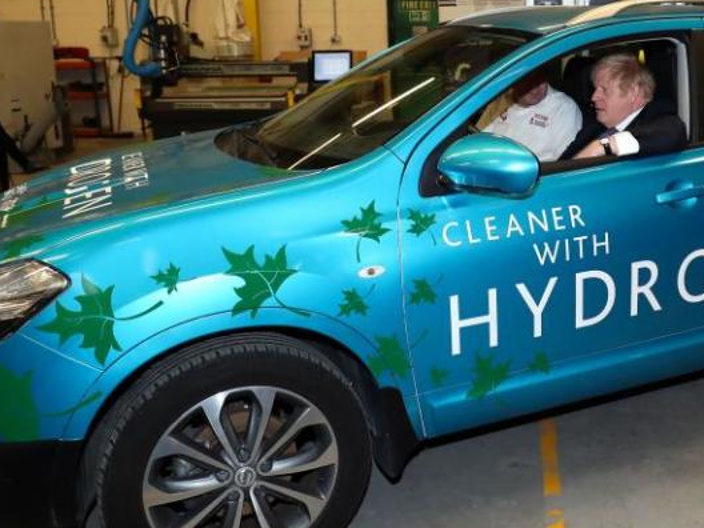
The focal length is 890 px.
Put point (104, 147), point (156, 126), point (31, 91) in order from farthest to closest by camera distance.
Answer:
point (104, 147) > point (31, 91) > point (156, 126)

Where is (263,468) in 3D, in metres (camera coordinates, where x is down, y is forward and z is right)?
(0.55, 2.49, -0.23)

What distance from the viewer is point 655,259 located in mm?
2746

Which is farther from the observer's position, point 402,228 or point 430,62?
point 430,62

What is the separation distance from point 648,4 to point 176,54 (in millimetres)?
8165

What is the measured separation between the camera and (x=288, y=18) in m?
13.8

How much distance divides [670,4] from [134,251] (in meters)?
2.04

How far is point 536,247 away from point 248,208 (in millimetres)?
836

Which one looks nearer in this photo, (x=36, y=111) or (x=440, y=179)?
(x=440, y=179)

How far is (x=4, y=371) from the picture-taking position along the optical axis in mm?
2290

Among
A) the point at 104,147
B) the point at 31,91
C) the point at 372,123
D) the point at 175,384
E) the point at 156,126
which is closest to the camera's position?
the point at 175,384

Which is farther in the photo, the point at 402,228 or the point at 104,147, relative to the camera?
the point at 104,147

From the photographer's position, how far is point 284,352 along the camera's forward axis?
240cm

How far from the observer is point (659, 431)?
3345 millimetres

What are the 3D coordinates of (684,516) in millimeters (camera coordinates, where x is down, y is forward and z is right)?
(799, 2756, 1049)

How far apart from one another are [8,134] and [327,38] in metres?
5.11

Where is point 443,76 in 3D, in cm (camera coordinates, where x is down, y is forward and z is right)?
(-61, 286, 30)

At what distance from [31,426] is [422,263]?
1061mm

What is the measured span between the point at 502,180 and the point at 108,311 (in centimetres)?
106

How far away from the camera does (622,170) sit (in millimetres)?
2715

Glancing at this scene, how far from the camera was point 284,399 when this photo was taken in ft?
8.07

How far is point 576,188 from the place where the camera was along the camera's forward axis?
8.66 feet

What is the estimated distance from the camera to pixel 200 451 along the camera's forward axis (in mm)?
2419
